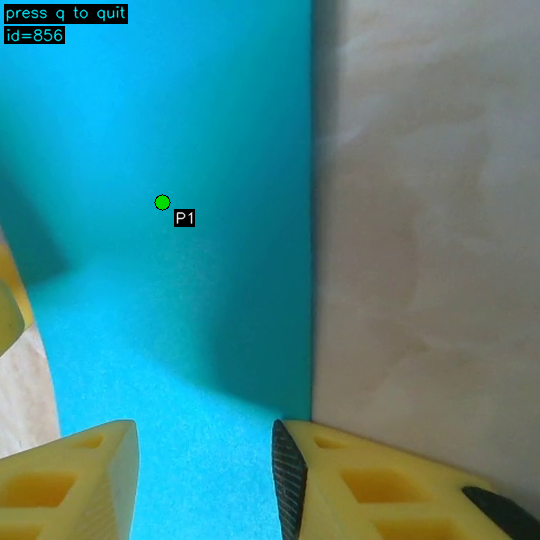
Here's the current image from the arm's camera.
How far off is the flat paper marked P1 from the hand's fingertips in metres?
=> 0.053
